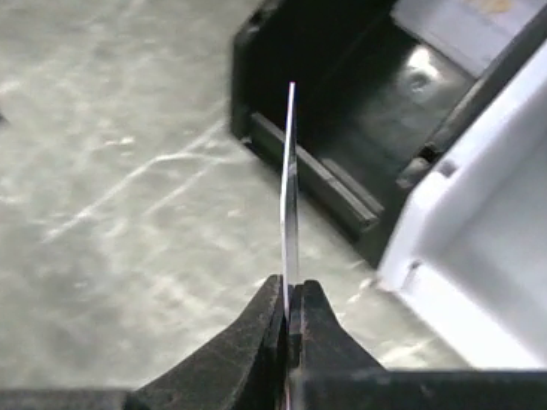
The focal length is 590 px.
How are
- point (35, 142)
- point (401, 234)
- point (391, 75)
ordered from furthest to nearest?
point (35, 142)
point (391, 75)
point (401, 234)

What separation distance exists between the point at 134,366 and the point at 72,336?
5.5 centimetres

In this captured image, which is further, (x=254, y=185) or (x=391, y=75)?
(x=254, y=185)

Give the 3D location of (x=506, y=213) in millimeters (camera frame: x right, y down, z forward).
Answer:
(120, 5, 293)

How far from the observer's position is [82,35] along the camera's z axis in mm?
447

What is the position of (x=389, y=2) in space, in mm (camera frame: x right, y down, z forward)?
(67, -116, 334)

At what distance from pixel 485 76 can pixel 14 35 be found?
38.7 cm

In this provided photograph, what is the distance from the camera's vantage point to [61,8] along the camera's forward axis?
0.462 meters

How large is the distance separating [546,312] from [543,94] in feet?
0.358

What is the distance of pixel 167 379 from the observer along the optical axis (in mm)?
89

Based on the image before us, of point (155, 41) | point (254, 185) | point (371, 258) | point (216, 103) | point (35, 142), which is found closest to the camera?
point (371, 258)

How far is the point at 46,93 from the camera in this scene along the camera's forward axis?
1.480 ft

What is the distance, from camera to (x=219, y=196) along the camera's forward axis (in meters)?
0.370

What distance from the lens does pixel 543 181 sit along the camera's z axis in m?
0.289

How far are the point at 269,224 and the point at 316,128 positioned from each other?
63mm

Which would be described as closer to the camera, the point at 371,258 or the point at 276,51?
the point at 371,258

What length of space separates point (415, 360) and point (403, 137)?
0.121 meters

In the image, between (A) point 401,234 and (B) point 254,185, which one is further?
(B) point 254,185

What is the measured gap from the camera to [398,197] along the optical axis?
0.813 ft

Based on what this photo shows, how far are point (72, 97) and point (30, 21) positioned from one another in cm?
8.6

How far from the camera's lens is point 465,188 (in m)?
0.251

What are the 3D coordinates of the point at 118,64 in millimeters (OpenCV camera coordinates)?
(-109, -99, 427)

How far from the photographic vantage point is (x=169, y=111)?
0.400 meters
